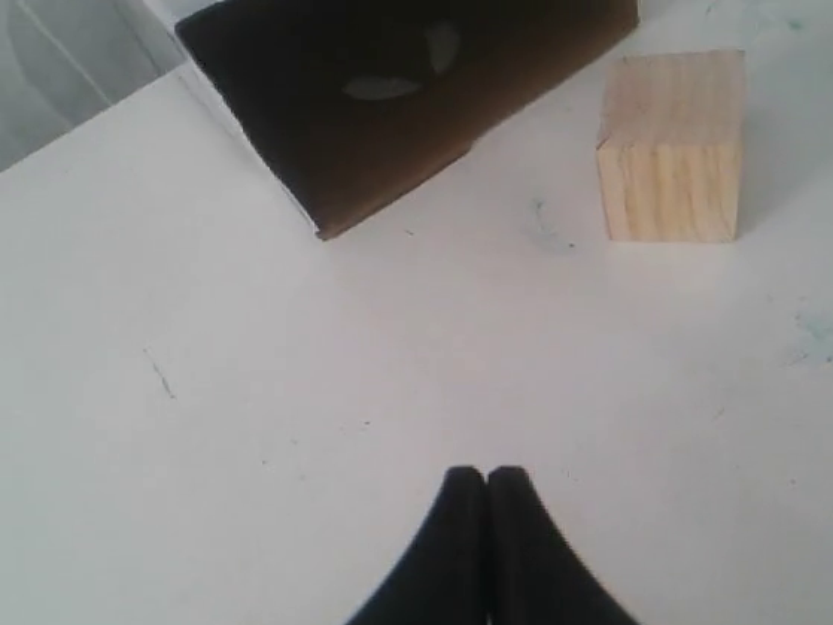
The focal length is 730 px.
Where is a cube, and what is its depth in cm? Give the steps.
Location: (674, 111)
Edge pixels: (669, 240), (672, 53)
Apparent size = sqrt((672 - 669)^2 + (240 - 53)^2) = 187 px
True size: about 8.6 cm
Depth = focal length * true size / apparent size = 730 * 8.6 / 187 = 33.6 cm
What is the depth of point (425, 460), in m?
0.32
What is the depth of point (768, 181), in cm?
36.8
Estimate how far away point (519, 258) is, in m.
0.37
